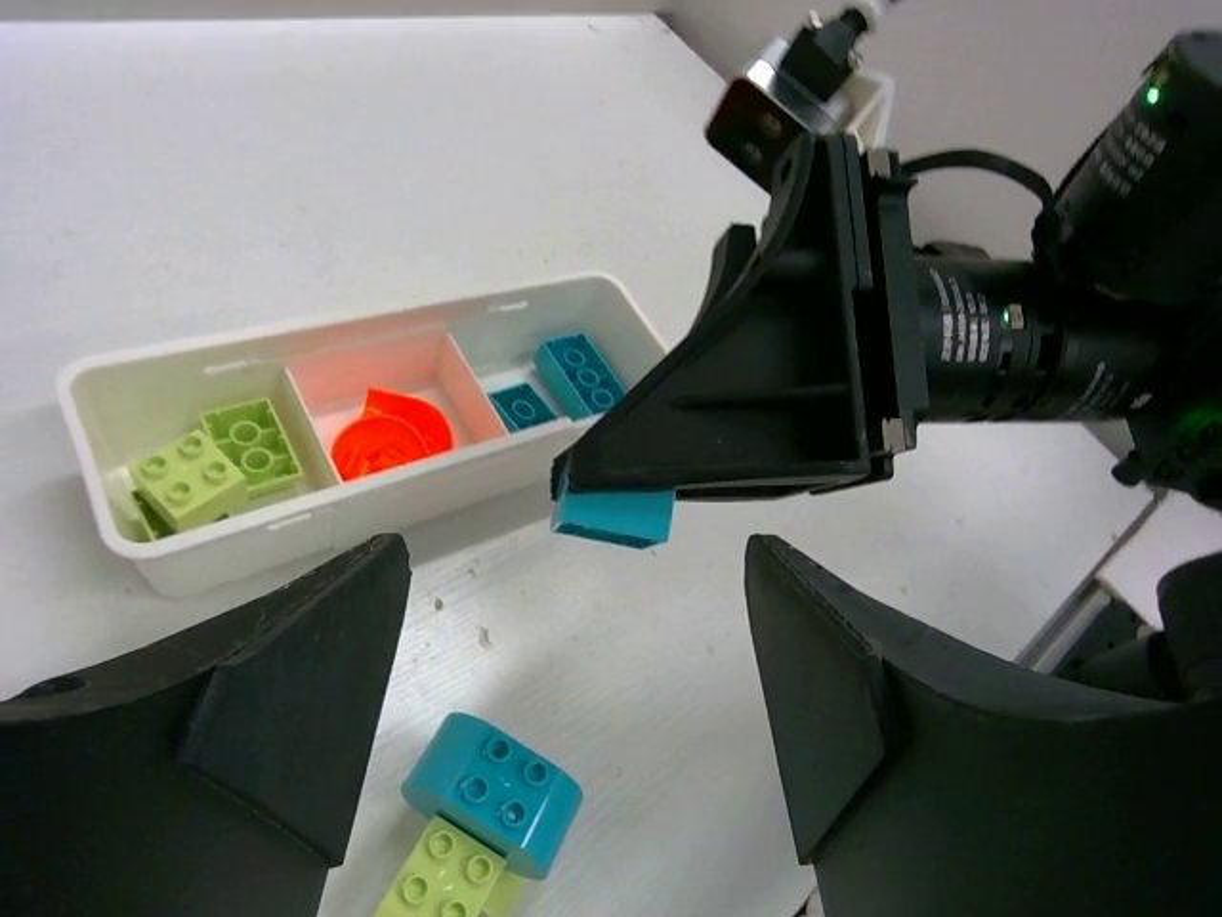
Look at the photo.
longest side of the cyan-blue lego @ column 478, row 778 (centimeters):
6.0
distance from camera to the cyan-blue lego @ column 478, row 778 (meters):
0.264
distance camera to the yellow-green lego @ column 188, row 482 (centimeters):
29.7
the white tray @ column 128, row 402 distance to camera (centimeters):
32.1
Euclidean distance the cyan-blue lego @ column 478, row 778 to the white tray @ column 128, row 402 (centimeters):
22.1
